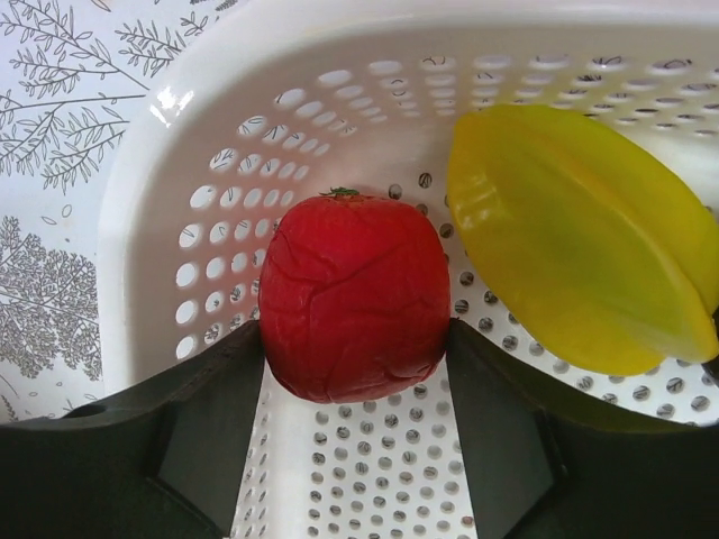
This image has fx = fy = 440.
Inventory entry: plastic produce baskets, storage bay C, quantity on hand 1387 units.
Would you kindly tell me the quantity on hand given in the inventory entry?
1387 units
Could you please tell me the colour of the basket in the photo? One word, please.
White
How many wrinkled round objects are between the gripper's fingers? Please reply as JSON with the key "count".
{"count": 1}
need distance the white basket at (202, 168) to the yellow fruit at (584, 241)
9.7 cm
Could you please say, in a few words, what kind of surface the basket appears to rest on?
A white surface with plant drawings
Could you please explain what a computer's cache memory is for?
Cache memory keeps frequently used data close to the processor so that it can be reached more quickly.
